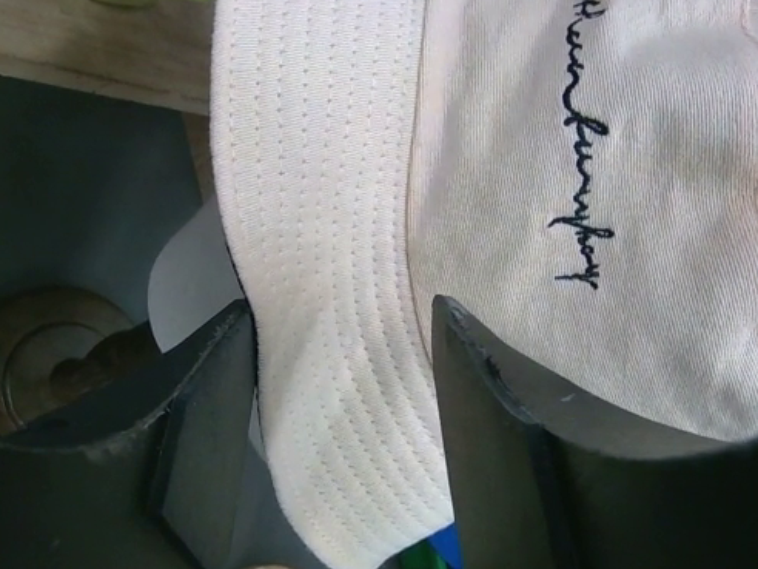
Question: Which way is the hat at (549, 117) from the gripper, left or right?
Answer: Right.

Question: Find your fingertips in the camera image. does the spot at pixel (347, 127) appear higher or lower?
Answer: Higher.

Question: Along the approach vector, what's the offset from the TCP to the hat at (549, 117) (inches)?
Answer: 1.8in.

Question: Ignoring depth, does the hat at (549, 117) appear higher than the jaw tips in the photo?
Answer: Yes.

